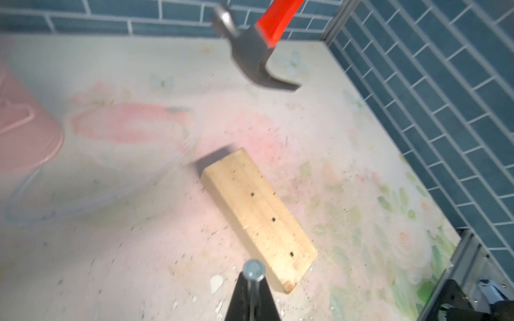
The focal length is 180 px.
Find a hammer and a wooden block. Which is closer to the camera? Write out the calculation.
Hammer: pixel (254, 42), depth ≈ 16.5 cm
Wooden block: pixel (266, 228), depth ≈ 26.4 cm
Compare the depths: 16.5 < 26.4
Answer: hammer
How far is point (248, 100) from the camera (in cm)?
40.0
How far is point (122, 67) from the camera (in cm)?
32.0
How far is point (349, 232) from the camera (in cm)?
36.5
